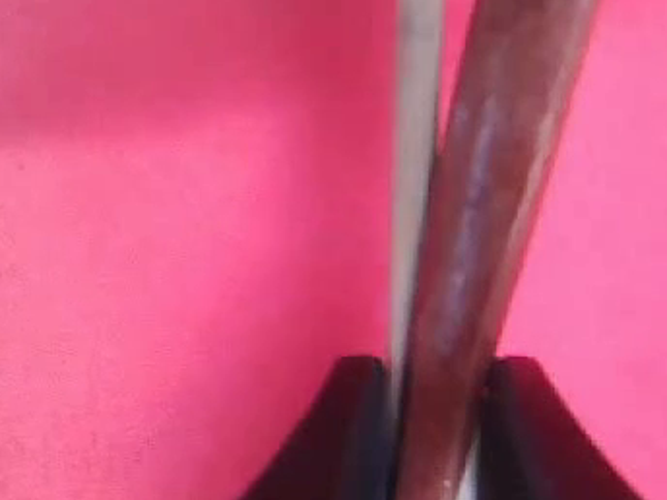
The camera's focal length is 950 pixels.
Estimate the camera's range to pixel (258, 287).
0.159m
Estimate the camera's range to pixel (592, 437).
0.158m
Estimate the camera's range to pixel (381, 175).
0.155m
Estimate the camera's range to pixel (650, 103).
0.149m
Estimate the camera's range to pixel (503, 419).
0.099m
